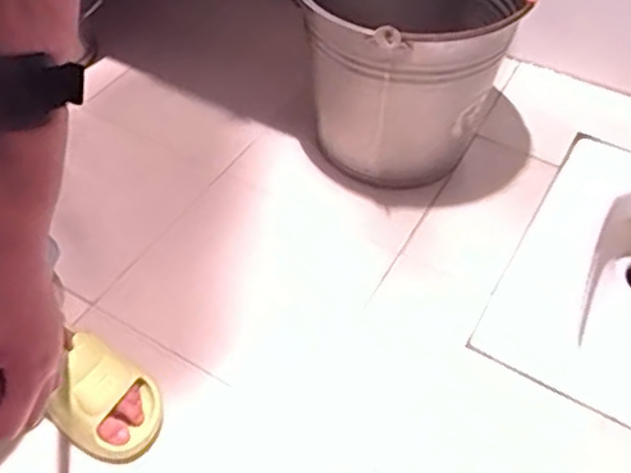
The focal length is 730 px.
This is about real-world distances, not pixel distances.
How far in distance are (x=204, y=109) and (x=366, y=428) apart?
0.657 meters

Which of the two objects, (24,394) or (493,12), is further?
(493,12)

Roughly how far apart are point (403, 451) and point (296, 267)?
0.305 metres

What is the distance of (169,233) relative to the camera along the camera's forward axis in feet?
3.595

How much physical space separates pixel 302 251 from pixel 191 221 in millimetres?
182

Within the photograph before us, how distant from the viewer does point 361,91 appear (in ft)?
3.386

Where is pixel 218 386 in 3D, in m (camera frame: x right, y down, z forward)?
(-0.120, 0.180, 0.914)

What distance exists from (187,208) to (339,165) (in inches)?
10.14

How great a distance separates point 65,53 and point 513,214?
2.985 feet

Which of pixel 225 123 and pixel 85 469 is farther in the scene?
pixel 225 123

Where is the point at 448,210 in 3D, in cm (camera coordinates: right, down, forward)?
(20.2, -4.2, 114.5)

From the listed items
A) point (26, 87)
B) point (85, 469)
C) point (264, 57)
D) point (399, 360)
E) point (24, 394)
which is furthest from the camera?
point (264, 57)

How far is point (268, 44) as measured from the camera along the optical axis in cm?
176.3

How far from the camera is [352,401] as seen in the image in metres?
0.913

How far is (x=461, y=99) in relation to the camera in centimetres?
100.6

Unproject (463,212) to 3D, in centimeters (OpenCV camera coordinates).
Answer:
(22.8, -4.1, 116.3)

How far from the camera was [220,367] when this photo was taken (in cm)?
93.3

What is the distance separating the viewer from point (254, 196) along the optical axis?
3.773ft

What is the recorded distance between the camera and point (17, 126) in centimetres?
34.7

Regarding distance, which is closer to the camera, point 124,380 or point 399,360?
point 124,380

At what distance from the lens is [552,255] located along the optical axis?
1.099m

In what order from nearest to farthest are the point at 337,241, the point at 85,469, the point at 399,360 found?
the point at 85,469, the point at 399,360, the point at 337,241

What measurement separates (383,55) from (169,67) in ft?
3.501
